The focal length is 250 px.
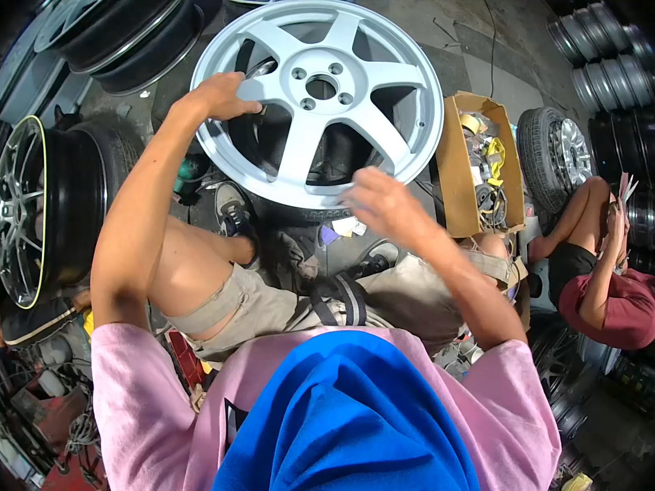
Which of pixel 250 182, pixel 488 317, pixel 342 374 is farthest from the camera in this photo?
pixel 250 182

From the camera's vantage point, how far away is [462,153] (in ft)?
2.16

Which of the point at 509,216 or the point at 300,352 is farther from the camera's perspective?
the point at 509,216

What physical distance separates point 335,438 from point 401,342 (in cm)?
23.1

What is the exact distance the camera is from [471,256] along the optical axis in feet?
1.36

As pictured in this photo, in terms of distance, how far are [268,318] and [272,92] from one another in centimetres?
37.2

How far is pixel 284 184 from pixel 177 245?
0.622ft

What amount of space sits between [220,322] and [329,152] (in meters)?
0.59

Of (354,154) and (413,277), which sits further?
(354,154)

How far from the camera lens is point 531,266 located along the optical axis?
0.81 metres

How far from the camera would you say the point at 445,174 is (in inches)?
28.76

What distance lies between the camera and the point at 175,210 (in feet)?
2.17

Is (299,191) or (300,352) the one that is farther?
(299,191)

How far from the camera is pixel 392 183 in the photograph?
0.33 metres

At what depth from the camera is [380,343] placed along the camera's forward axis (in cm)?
26.2

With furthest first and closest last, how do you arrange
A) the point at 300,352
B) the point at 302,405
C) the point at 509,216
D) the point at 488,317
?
the point at 509,216
the point at 488,317
the point at 300,352
the point at 302,405

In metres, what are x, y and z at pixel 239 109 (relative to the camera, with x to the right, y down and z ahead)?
(-0.122, -0.192, 0.301)

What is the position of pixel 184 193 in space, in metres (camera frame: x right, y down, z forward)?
(-0.435, -0.163, 0.671)

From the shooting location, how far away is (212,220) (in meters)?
0.71

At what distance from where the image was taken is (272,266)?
2.409 ft

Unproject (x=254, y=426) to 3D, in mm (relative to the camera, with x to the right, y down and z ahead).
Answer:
(-61, 152, 164)

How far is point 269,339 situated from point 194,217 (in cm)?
52.7

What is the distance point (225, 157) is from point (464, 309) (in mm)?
439
